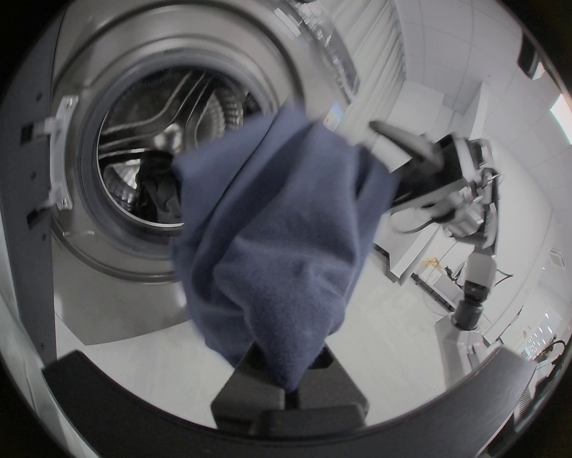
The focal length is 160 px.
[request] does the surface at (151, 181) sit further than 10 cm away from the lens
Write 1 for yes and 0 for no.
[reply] 1
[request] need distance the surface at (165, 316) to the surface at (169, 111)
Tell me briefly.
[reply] Estimated: 53.4 cm.
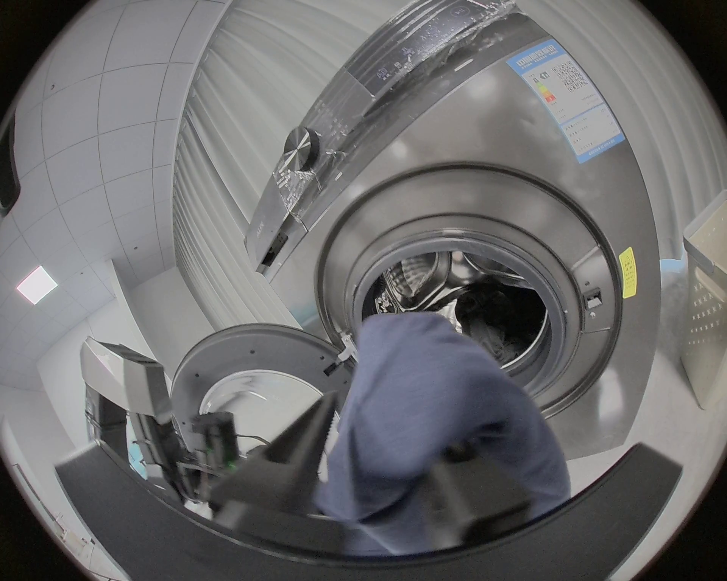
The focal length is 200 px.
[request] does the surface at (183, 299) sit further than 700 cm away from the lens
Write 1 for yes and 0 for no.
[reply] 0
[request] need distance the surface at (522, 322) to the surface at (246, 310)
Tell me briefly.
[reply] Estimated: 214.9 cm.
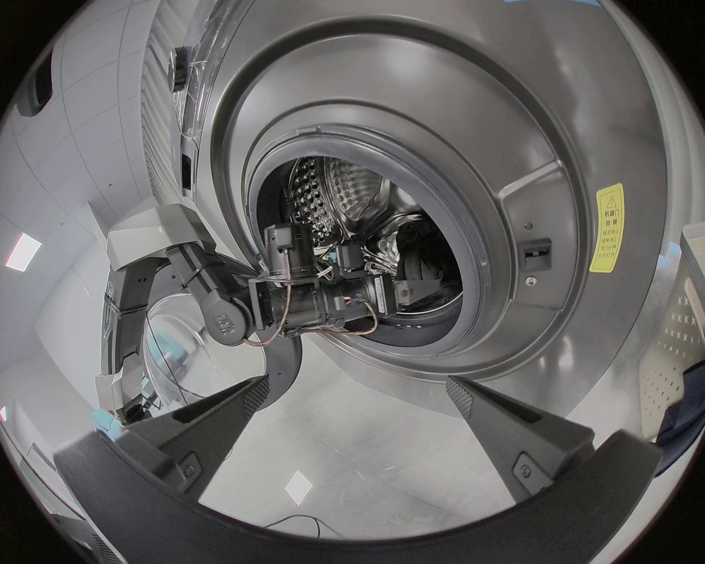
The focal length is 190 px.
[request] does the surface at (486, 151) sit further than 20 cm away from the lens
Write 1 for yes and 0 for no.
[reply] 0
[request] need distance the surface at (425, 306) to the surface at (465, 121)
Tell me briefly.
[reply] Estimated: 28.1 cm.
